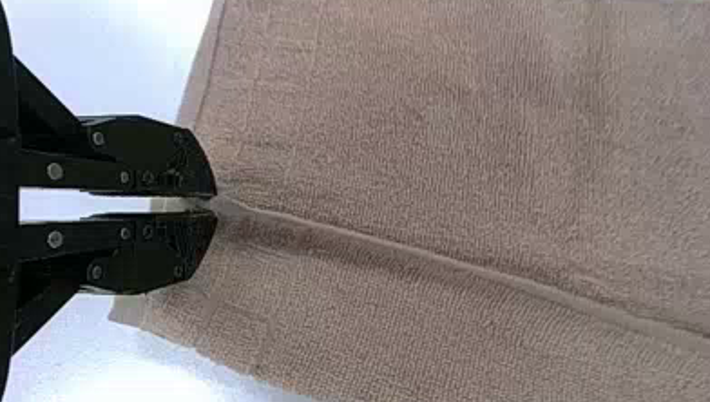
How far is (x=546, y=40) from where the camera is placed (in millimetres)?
216

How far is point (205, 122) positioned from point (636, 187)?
228mm

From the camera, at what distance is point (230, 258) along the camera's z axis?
0.649 ft

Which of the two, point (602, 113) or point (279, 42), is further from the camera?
point (279, 42)

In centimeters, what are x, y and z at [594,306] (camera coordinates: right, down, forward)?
(11.0, 4.9, 18.0)

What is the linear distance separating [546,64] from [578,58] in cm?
1.8

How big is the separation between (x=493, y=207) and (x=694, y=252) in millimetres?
94

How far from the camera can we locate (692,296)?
0.585ft

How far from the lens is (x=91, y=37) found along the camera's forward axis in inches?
9.42

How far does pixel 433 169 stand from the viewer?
0.203 metres

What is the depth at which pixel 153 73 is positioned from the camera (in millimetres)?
232

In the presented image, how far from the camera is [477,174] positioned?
0.656 ft

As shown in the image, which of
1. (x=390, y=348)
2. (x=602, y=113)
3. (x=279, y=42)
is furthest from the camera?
(x=279, y=42)

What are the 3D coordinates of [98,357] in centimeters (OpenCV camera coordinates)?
(-13.1, 8.0, 19.5)

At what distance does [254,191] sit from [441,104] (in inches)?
4.31

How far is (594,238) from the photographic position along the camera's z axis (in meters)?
0.188

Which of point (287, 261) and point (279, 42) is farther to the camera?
point (279, 42)

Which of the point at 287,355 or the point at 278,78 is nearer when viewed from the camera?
the point at 287,355

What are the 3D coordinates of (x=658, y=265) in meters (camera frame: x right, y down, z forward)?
(0.142, 0.030, 0.184)

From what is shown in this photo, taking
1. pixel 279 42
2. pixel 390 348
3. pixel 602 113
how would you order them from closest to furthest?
pixel 390 348 < pixel 602 113 < pixel 279 42

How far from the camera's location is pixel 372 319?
0.185m

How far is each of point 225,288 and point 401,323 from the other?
0.087 m

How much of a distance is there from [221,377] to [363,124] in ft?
0.484
